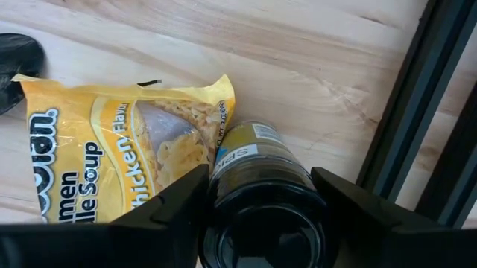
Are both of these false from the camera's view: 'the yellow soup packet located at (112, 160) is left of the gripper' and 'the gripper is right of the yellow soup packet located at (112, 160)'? no
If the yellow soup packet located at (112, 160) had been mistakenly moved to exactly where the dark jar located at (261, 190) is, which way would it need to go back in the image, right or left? left
